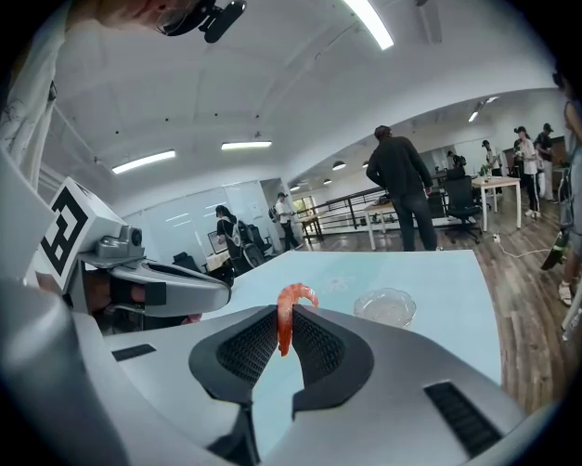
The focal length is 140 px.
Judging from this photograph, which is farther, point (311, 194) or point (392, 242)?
point (311, 194)

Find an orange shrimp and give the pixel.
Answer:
[287,317]

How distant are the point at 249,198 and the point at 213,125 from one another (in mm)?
2049

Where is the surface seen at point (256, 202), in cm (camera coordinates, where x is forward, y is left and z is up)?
(392.7, 98.5, 86.9)

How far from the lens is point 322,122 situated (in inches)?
115.90

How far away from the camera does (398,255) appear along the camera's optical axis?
0.527 metres

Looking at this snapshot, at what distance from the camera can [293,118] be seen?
3.213m

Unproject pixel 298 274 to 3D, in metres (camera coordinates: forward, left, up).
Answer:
(0.716, -0.039, -0.216)

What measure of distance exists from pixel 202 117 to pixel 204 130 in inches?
14.39

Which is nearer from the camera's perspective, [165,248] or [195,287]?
[195,287]

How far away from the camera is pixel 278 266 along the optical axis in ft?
3.016

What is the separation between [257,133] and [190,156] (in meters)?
1.926

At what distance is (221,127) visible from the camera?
2669 mm

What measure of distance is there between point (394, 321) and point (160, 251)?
156.84 inches

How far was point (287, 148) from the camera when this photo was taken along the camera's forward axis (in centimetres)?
403.7

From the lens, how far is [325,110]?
2.740m

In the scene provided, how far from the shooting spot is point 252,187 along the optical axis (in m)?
3.879

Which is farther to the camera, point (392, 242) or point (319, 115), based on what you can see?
point (319, 115)

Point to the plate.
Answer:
(386,306)
